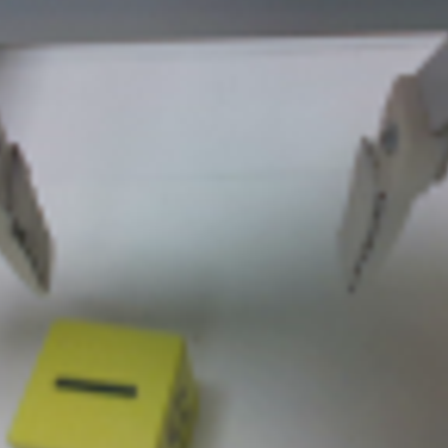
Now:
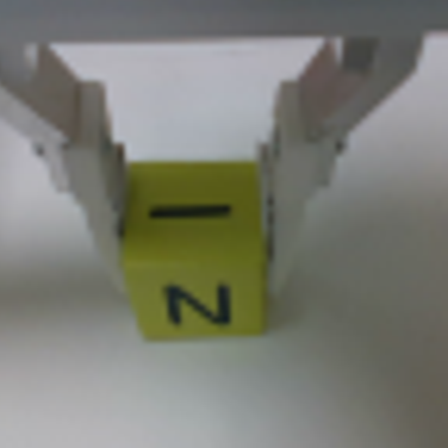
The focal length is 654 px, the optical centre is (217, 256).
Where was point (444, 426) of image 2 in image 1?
out of view
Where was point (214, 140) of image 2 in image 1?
[194, 266]
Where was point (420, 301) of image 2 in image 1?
out of view
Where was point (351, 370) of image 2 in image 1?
out of view
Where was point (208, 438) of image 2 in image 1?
out of view
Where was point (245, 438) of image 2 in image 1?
out of view
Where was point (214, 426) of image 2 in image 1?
out of view
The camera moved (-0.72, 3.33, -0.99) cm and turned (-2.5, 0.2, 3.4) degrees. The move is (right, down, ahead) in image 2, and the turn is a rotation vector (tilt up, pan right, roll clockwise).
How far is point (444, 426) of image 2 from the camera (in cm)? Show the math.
Match in image 1: out of view, so can't triangulate
Depth ≈ 16.1 cm
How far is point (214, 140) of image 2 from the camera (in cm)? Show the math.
Match in image 1: (194, 266)
Lens distortion: small
Without the rotation = (194, 266) rotated by (2.5, -0.2, -3.4) degrees = (191, 239)
Shift in y = 239 - 140 = 99 px
Pixels from centre = 239 - 256 = -17 px
Depth = (focal length · move down - pixels from centre · move ahead) / shift = (654 · 3.33 - (-17) · (-0.99)) / 99 = (2177.82 - 16.83) / 99 = 2160.99 / 99 = 21.8 cm
